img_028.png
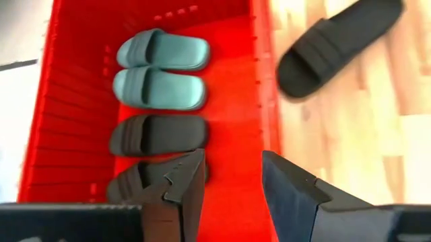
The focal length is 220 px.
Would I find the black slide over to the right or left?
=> right
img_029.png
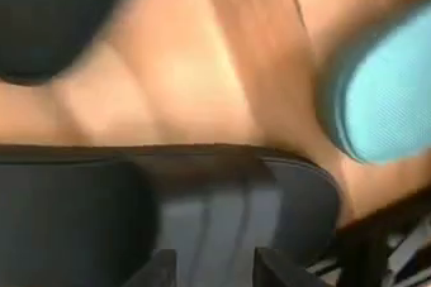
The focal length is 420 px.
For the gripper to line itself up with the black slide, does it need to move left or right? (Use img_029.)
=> left
